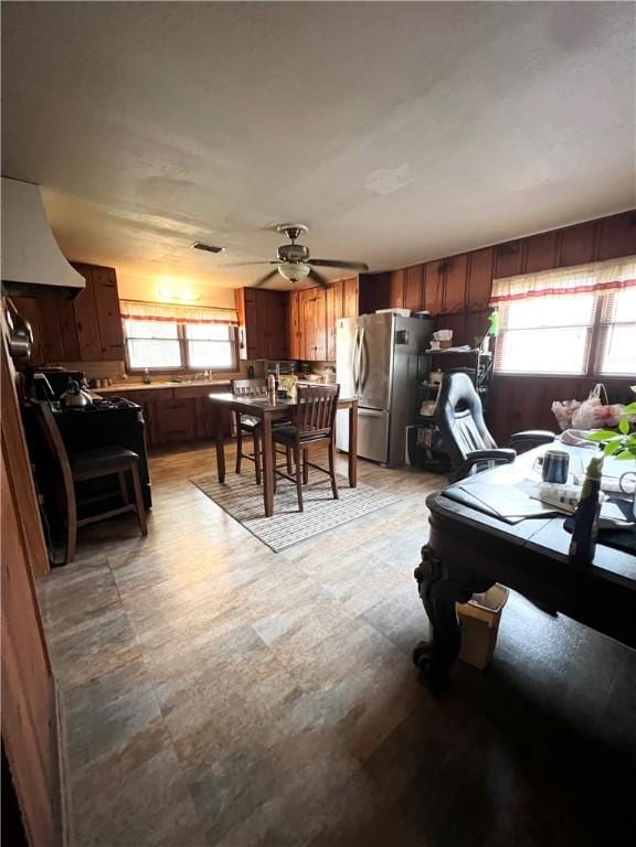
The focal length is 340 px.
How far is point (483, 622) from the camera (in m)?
1.369
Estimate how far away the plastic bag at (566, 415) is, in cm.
288.1
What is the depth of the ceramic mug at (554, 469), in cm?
127.2
